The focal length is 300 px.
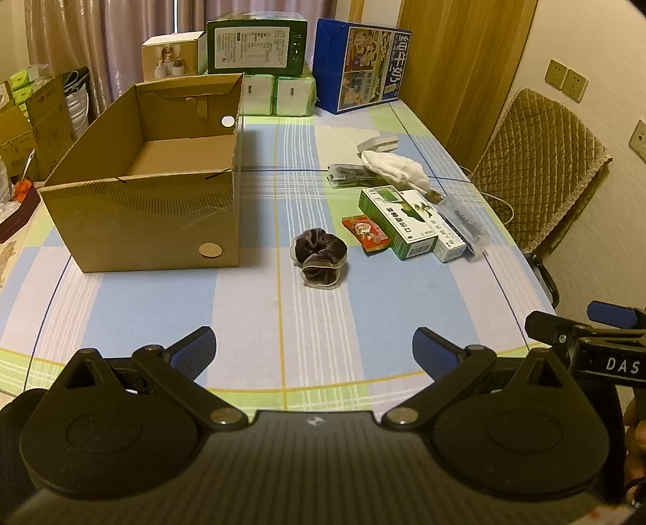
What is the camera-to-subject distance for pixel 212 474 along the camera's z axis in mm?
42

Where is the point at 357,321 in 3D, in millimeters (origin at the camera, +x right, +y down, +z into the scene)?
(45, 68, 312)

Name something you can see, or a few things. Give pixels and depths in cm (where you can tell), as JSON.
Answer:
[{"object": "red snack packet", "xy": [365, 233], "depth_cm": 38.0}, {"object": "empty cardboard box", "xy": [141, 226], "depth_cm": 26.6}, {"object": "white cloth", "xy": [394, 166], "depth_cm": 43.5}, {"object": "dark velvet scrunchie", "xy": [320, 259], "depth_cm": 31.6}, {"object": "dark packet", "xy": [347, 175], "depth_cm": 46.5}, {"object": "clear plastic case", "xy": [464, 224]}]

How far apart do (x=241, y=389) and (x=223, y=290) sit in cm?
11.3

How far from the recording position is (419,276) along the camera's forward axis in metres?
0.363

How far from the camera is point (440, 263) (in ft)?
1.250

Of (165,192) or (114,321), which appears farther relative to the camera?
(114,321)

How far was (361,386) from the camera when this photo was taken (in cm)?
26.4

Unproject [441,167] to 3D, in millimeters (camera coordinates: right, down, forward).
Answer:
(257, -182, 562)

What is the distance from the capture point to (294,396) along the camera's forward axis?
25.1 centimetres

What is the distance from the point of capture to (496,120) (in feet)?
3.053

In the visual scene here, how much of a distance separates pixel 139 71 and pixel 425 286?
1769 mm

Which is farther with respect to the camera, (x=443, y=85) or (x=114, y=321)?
(x=443, y=85)

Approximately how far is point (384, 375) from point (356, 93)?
64.2 cm

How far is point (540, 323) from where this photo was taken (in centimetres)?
16.2

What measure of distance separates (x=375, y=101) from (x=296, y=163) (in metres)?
0.396

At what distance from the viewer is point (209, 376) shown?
0.252 meters

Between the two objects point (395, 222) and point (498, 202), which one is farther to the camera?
point (498, 202)
